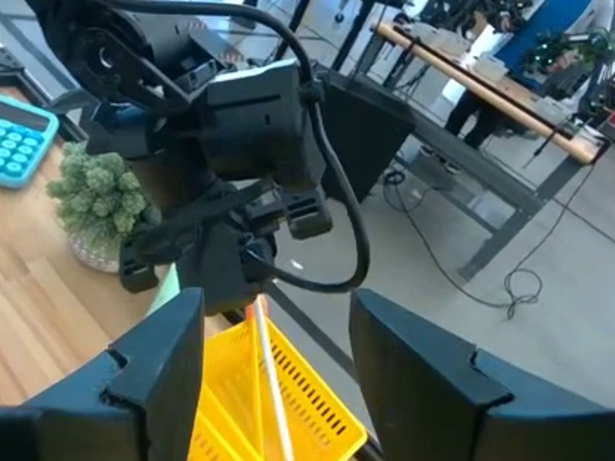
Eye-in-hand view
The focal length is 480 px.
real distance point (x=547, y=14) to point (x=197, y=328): 3.36 meters
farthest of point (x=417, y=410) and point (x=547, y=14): point (x=547, y=14)
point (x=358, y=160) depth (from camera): 2.55 meters
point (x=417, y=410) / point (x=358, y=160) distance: 2.51 meters
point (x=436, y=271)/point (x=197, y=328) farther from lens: point (x=436, y=271)
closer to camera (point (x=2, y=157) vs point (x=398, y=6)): point (x=2, y=157)
